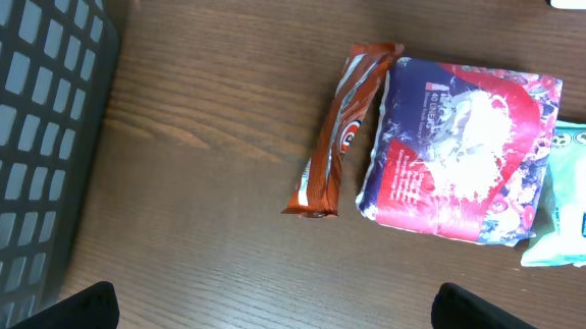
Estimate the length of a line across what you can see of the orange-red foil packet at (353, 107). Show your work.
Actual span ≈ 17.0 cm
Opposite edges: (308, 216), (381, 43)
Span in pixels = √((381 − 308)² + (216 − 43)²) = 188 px
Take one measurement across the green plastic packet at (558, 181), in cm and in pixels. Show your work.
Actual span ≈ 11.5 cm
Opposite edges: (558, 121), (558, 265)
Span in pixels = 265 − 121 = 144 px
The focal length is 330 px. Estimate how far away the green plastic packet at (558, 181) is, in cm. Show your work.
Distance from the camera = focal length × actual span / span in pixels = 330 × 11.5 / 144 = 26.4 cm
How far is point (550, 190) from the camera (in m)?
0.252
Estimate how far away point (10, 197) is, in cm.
23.8
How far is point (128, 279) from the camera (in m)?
0.327
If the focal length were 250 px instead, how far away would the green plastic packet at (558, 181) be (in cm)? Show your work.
Distance from the camera = focal length × actual span / span in pixels = 250 × 11.5 / 144 = 20.0 cm
